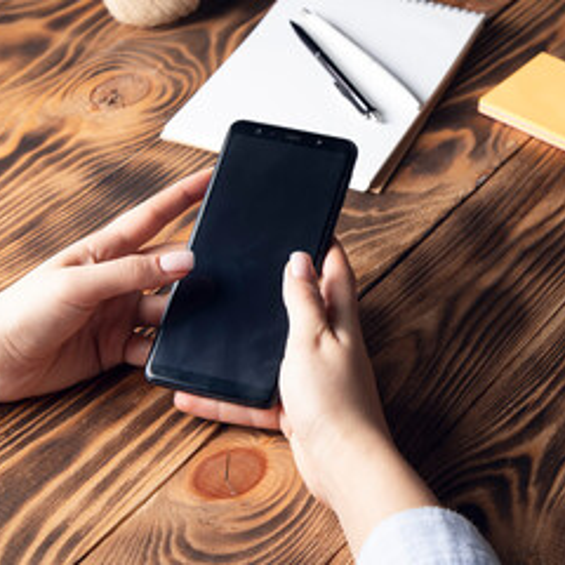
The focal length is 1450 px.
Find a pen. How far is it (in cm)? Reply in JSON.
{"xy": [337, 76], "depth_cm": 101.5}
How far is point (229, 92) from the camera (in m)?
1.024
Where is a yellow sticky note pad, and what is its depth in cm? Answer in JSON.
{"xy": [556, 102], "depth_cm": 100.2}
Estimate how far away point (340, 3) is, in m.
1.093
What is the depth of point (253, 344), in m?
0.822
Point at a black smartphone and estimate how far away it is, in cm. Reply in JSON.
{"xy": [250, 262], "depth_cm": 84.9}
